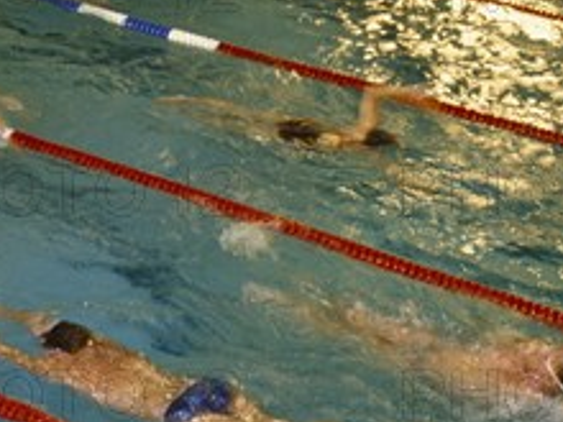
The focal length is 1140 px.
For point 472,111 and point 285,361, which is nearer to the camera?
point 285,361

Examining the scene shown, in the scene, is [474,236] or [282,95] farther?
[282,95]

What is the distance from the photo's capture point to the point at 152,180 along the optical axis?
5.25 meters

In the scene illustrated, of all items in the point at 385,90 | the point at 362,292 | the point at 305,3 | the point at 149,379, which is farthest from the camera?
the point at 305,3

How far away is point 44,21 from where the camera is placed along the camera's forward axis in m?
6.73

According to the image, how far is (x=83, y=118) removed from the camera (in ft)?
19.0

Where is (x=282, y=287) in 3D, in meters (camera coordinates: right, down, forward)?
(0.00, 0.31, 4.67)

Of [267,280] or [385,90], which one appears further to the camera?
[385,90]

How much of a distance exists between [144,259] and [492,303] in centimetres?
143

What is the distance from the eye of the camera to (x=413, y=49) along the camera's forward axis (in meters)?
6.93

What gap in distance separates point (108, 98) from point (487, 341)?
8.31ft

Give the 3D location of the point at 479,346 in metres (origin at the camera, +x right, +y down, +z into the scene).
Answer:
(0.75, 0.52, 4.43)

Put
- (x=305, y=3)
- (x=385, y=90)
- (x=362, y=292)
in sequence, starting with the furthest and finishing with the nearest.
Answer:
(x=305, y=3), (x=385, y=90), (x=362, y=292)

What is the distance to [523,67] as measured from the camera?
6.84 metres

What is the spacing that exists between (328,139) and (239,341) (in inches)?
64.4

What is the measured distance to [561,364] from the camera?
13.4ft

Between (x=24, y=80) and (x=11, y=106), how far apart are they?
13.0 inches

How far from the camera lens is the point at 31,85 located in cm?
602

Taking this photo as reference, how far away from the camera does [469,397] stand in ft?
13.7

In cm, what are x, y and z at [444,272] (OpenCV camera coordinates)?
(67, 26, 489)

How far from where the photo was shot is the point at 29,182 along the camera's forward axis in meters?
5.18

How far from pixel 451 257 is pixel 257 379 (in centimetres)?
122

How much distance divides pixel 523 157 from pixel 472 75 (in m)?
0.96
